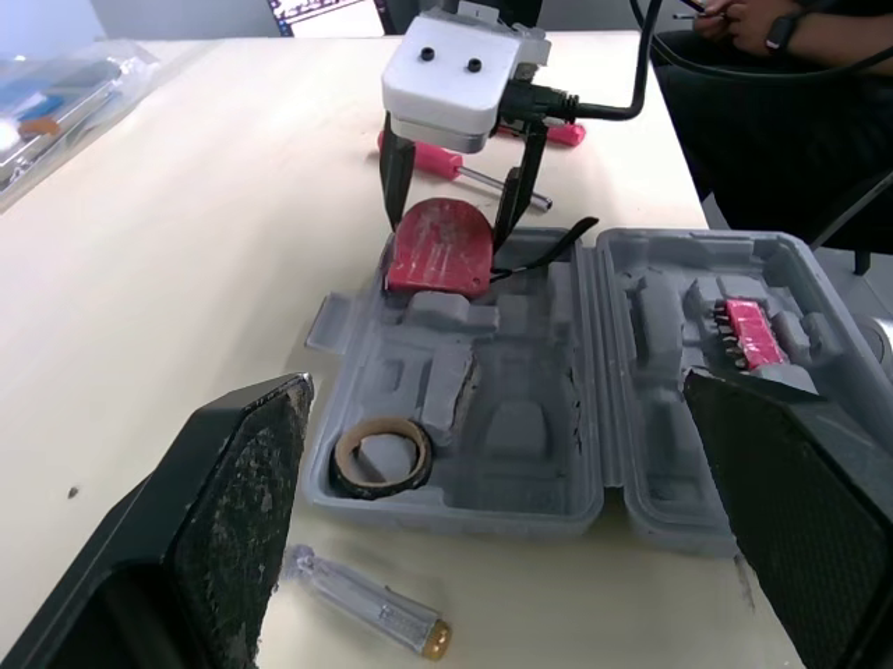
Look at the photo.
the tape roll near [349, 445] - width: 4.1 cm
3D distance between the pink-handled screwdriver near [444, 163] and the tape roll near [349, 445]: 26.6 cm
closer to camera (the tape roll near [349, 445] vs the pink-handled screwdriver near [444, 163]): the tape roll
